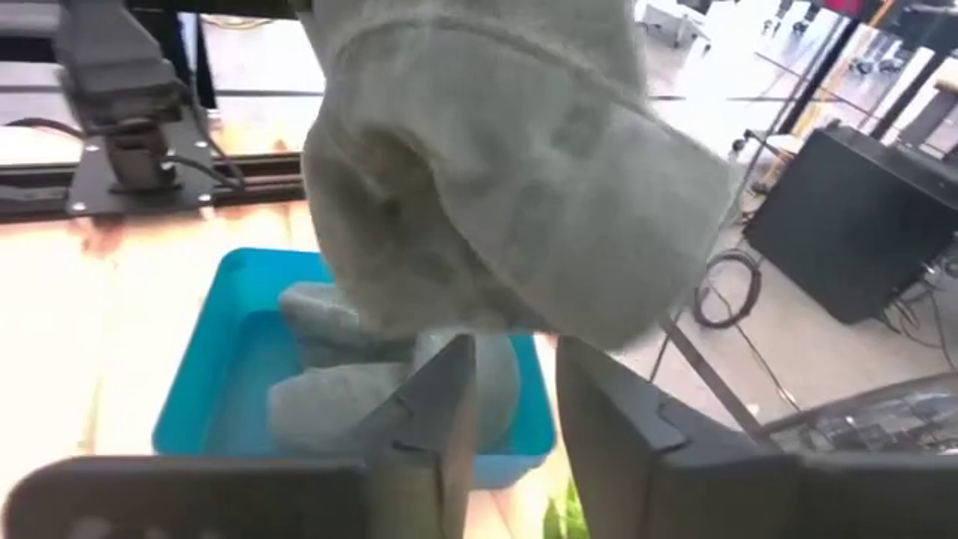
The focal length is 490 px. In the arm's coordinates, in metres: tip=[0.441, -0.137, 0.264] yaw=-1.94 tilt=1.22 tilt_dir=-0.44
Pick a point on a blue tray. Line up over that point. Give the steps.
Blue tray: pixel (241, 357)
Spot straight below the gripper: below the image
Offset right in the image: about -0.161 m
Offset up in the image: about 0.188 m
Image right, in the arm's axes = (cos(yaw), sin(yaw)) = (cos(-1.94), sin(-1.94)) = (-0.361, -0.933)
Image up, in the arm's axes = (-sin(yaw), cos(yaw)) = (0.933, -0.361)
Move = offset right * image right + offset up * image up = -0.161 * (-0.361, -0.933) + 0.188 * (0.933, -0.361) = (0.234, 0.082) m
Goal = tip + move = (0.441, -0.137) + (0.234, 0.082) = (0.675, -0.055) m
Length of the move = sqrt(0.234^2 + 0.082^2) = 0.248 m
Lined up already (within 0.02 m)? 0.248 >= 0.02, so no
